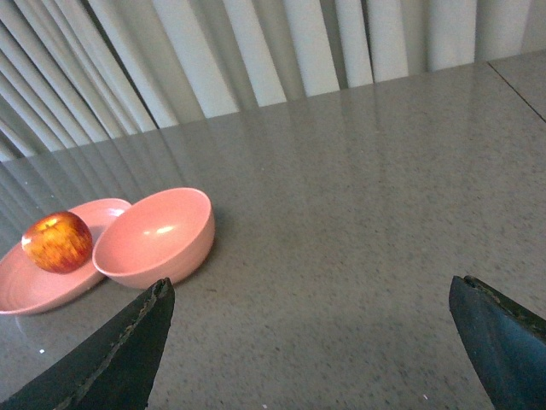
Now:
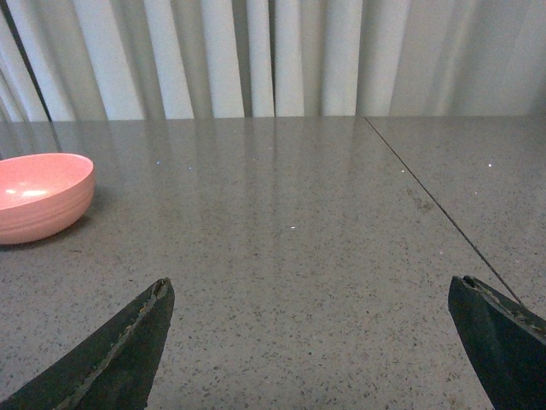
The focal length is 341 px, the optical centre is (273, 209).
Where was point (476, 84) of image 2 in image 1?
out of view
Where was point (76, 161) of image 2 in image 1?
[195, 195]
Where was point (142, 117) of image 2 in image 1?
[235, 109]
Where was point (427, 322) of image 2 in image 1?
out of view
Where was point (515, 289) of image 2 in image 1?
out of view
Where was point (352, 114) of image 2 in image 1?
[470, 60]
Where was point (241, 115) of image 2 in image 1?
[336, 88]
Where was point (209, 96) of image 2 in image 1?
[299, 73]
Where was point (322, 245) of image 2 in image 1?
[463, 274]
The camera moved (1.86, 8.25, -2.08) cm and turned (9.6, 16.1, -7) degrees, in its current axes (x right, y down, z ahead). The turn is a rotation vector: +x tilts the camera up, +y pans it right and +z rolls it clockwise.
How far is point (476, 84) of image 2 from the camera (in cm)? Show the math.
Same point in image 1: out of view, so can't triangulate
Depth ~ 70.8 cm
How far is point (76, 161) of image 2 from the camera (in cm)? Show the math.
Same point in image 1: (195, 195)
Lens distortion: small
Corrected for the turn = (195, 195) rotated by (-9.6, -16.1, 7) degrees = (82, 237)
Shift in y = 237 - 161 = 76 px
Pixels from centre = 237 - 209 = 28 px
Depth = (focal length * move down - pixels from centre * move ahead) / shift = (341 * 8.25 - 28 * (-2.08)) / 76 = (2813.25 - (-58.24)) / 76 = 2871.49 / 76 = 37.8 cm
